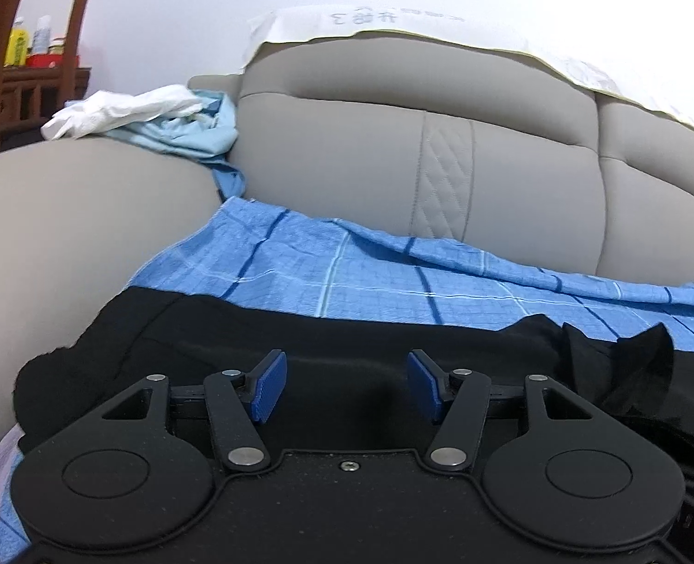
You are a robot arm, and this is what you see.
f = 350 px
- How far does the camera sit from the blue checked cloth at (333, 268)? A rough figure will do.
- around 40 centimeters
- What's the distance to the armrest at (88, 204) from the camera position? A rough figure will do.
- around 28 centimeters
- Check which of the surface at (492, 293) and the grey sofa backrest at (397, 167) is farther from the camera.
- the grey sofa backrest at (397, 167)
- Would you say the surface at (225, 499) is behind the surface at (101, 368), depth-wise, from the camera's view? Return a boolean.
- false
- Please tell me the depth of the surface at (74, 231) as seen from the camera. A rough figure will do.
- around 25 centimeters
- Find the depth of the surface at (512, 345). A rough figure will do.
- around 24 centimeters
